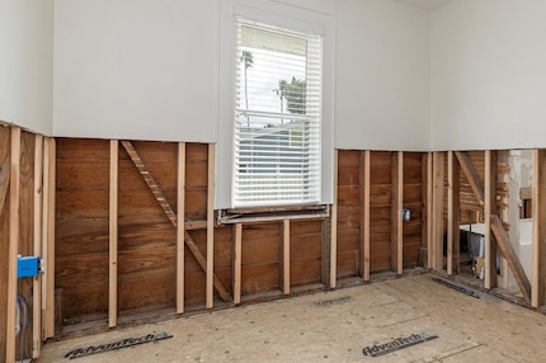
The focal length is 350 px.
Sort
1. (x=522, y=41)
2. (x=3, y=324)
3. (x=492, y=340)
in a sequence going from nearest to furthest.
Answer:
(x=3, y=324), (x=492, y=340), (x=522, y=41)

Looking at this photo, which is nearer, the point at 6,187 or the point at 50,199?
the point at 6,187

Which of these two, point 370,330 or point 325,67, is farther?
point 325,67

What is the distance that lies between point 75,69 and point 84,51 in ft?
0.47

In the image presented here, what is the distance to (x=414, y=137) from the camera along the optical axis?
3.79m

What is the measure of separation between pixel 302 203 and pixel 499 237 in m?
1.91

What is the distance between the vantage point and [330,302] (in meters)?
3.13

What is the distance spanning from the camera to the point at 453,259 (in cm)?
364

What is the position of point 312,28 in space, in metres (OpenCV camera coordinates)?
(0.40, -1.47, 3.28)

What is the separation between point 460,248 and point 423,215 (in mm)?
578

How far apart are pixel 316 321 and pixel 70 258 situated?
6.19 ft

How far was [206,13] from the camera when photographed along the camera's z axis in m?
2.97

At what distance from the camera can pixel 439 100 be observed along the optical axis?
3748 mm

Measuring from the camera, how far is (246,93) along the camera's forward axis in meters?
3.13

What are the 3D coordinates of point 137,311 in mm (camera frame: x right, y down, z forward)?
(-1036, 1023, 3013)

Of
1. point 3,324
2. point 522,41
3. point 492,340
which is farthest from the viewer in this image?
point 522,41

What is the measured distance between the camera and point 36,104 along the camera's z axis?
226 cm

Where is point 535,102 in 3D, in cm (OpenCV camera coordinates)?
(229, -69, 273)

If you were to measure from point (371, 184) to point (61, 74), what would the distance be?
284 cm

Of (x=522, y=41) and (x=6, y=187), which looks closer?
(x=6, y=187)

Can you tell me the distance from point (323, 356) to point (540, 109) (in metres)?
2.66

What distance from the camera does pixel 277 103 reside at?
10.6 ft

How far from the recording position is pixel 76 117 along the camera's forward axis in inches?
107
